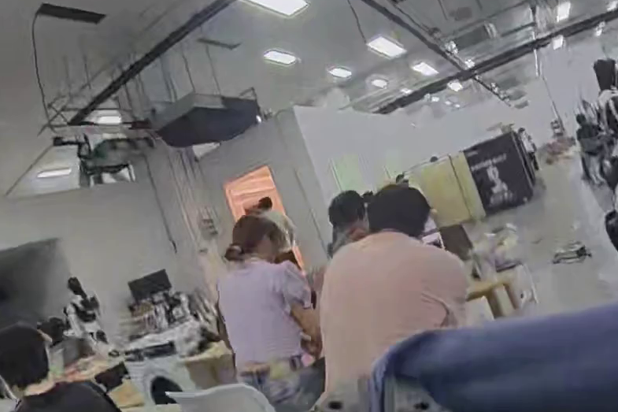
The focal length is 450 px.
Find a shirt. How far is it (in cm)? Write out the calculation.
Location: (389, 288)
Opposite edges: (322, 330), (453, 256)
Size in pixels = sqrt((453 - 322)**2 + (330 - 256)**2) = 150 px
Physical size ~ 42.1 cm
Distance = focal length * physical size / size in pixels = 450 * 42.1 / 150 = 126.3 cm
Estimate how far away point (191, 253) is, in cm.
657.0
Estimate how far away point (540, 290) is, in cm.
335.3
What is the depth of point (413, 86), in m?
7.108
